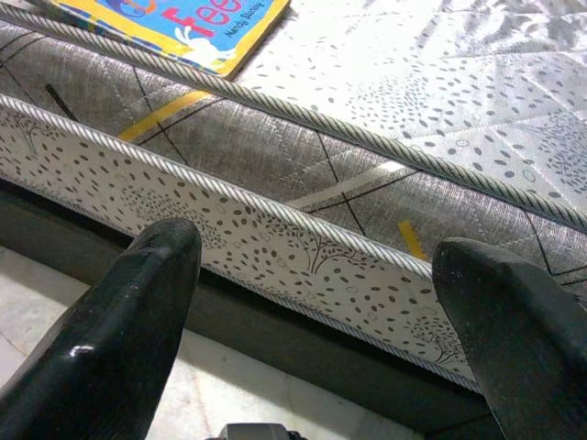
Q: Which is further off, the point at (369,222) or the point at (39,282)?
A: The point at (39,282).
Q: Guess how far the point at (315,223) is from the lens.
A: 27.6 cm.
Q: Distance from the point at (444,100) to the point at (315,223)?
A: 15.0 cm.
